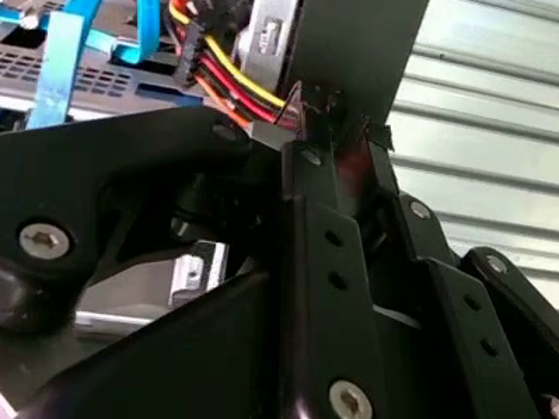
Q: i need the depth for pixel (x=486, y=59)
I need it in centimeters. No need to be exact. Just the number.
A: 36
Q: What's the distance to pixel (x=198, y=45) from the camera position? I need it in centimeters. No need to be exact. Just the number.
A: 16
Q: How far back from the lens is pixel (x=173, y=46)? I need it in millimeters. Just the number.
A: 283
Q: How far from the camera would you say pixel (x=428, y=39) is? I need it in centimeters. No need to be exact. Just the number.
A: 35
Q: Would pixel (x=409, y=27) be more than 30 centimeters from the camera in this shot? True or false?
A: false
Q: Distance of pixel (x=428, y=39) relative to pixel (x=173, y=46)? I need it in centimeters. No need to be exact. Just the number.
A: 17
